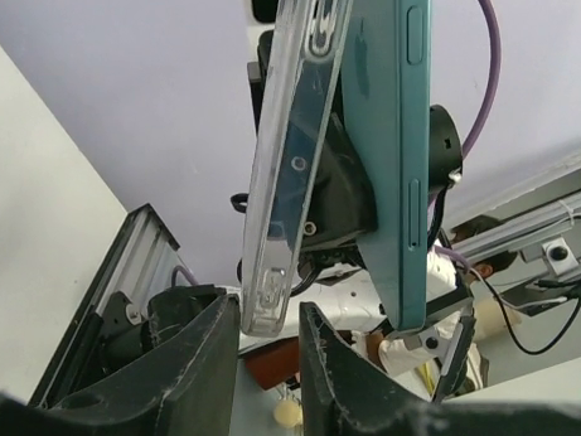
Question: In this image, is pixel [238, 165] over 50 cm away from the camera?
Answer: Yes

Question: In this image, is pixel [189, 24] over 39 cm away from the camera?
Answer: Yes

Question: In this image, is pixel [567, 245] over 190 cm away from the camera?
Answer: No

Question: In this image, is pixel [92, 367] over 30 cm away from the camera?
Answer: Yes

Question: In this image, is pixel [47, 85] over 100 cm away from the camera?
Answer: No

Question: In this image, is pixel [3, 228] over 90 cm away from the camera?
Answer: No

